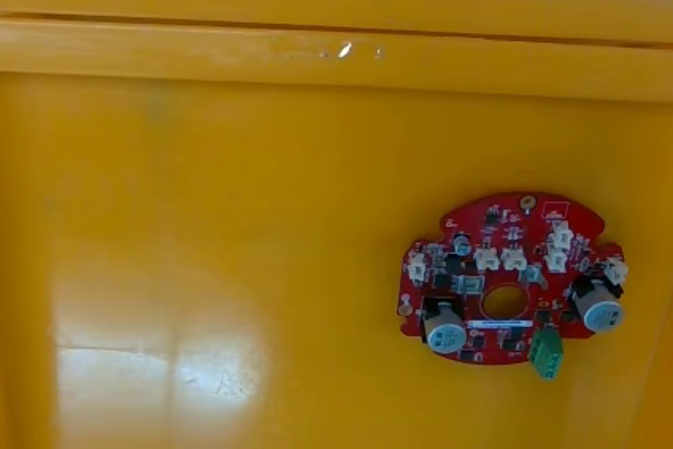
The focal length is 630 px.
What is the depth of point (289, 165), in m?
0.251
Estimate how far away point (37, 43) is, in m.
0.173
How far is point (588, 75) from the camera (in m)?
0.176
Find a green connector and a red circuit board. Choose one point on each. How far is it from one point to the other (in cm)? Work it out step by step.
Green connector: at (546, 351), depth ≈ 26.5 cm
Red circuit board: at (518, 229), depth ≈ 24.6 cm
Gap in the image plane ≈ 5.7 cm
Depth gap = 26.5 - 24.6 = 1.9 cm
Total distance = √(gap in the image plane² + depth gap²) = √(5.7² + 1.9²) = 6.0 cm
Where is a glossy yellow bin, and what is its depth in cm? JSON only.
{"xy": [205, 38], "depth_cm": 17.3}
